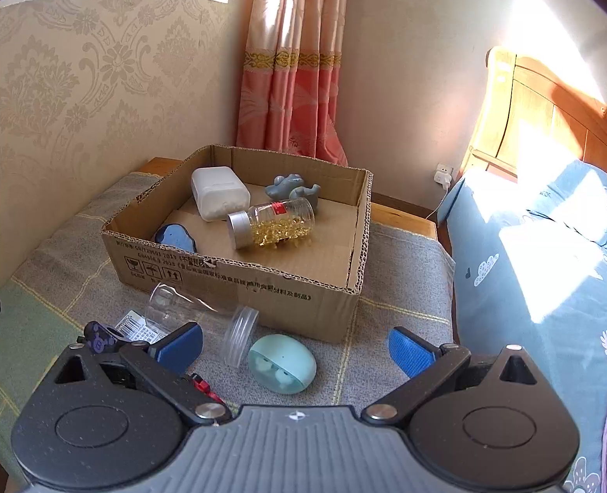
[request] I'd like the distance from the camera to the white bottle at (218, 193). A rough figure will do.
[reply] 336 mm.
[request] By what amount is pixel (380, 169) deeper than pixel (292, 262)? A rough figure will do.
[reply] 1105 mm.
[request] How far away does the labelled card at (137, 329) sit from the point where this was shot? A rough figure will do.
[reply] 234 mm.
[request] Roughly how far is the labelled card at (137, 329) from the grey toy animal at (290, 185) in the actual scene? A rough figure will do.
[reply] 259 mm.
[request] In terms of distance from the camera, does the cardboard box at (268, 288) exceed pixel (339, 243)? (yes/no)
[reply] No.
[request] What is the true 3D distance from pixel (292, 262) to the cardboard box at (268, 288)? A rough figure will do.
[reply] 97 mm.
[request] More than 500 mm between the camera and the capsule bottle at (275, 222)? (yes/no)
[reply] No.
